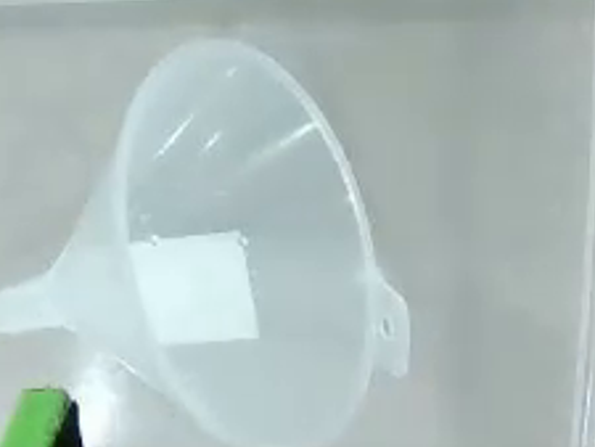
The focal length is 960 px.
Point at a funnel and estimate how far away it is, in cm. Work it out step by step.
Position in the image: (241, 276)
Edges: (93, 192), (347, 419)
Size in pixels = √((347 − 93)² + (419 − 192)²) = 341 px
Actual size ≈ 10.5 cm
Depth = focal length × actual size ÷ size in pixels = 960 × 10.5 ÷ 341 = 29.6 cm
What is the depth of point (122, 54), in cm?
26.9
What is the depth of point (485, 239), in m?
0.273
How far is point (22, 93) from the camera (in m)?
0.275
